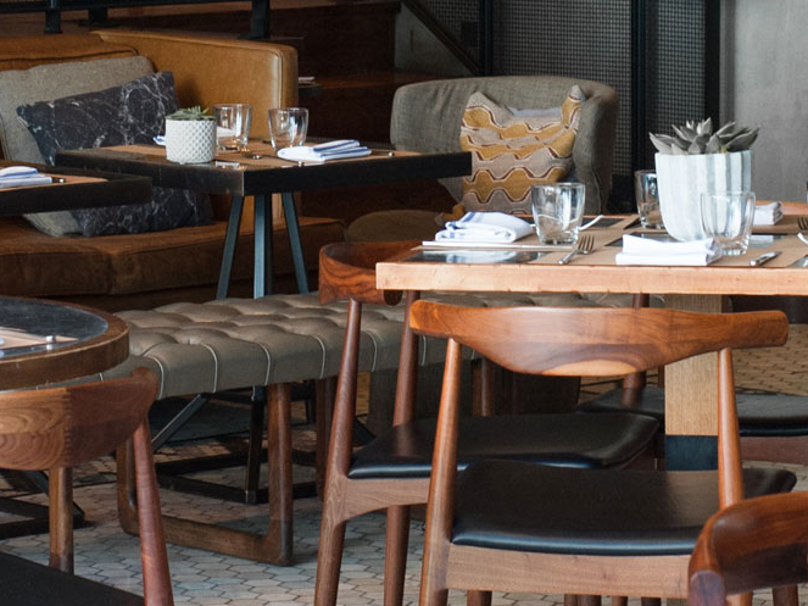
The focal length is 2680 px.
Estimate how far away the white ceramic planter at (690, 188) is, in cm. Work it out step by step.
Edges: (658, 189), (751, 189)
Physical size ≈ 14.9 cm
Apparent size = 751 - 658 = 93 px
Distance from the camera = focal length * physical size / apparent size = 2680 * 14.9 / 93 = 429.4 cm
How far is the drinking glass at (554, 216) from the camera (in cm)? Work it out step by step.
Edges: (560, 182), (560, 243)
Physical size ≈ 9.9 cm
Apparent size = 243 - 182 = 61 px
Distance from the camera = focal length * physical size / apparent size = 2680 * 9.9 / 61 = 435.0 cm
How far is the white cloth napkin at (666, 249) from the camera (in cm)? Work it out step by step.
Edges: (619, 251), (718, 254)
Physical size ≈ 15.3 cm
Apparent size = sqrt((718 - 619)^2 + (254 - 251)^2) = 99 px
Distance from the camera = focal length * physical size / apparent size = 2680 * 15.3 / 99 = 414.2 cm
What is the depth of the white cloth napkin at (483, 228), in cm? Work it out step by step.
Edges: (437, 232), (533, 231)
Physical size ≈ 16.0 cm
Apparent size = sqrt((533 - 437)^2 + (232 - 231)^2) = 96 px
Distance from the camera = focal length * physical size / apparent size = 2680 * 16.0 / 96 = 446.7 cm
